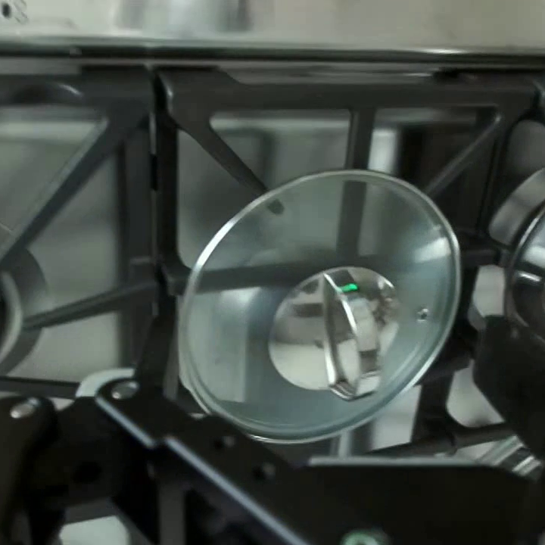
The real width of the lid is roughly 6.9 in.
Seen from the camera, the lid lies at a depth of 12.5 in.
